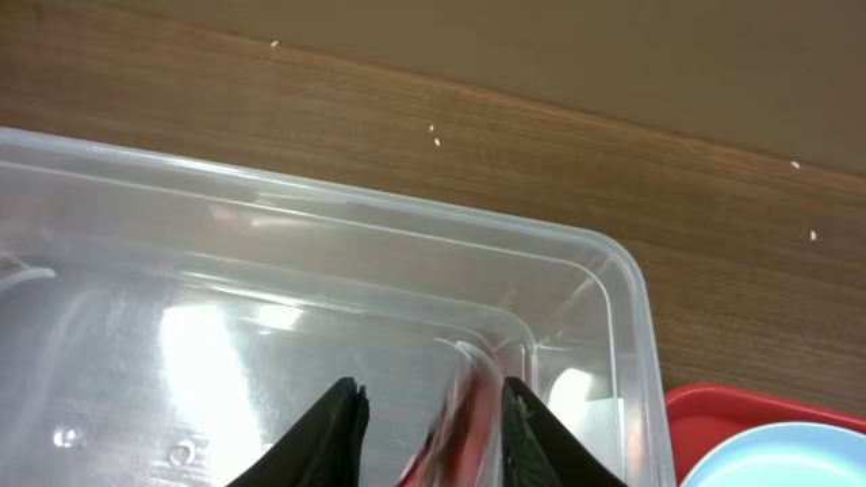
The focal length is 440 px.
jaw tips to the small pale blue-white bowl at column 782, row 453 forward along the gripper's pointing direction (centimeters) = 7.5
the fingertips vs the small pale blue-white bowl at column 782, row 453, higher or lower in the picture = higher
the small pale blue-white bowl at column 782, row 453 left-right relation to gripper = right
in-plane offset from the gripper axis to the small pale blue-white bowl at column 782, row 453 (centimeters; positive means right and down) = 17.1, 11.2
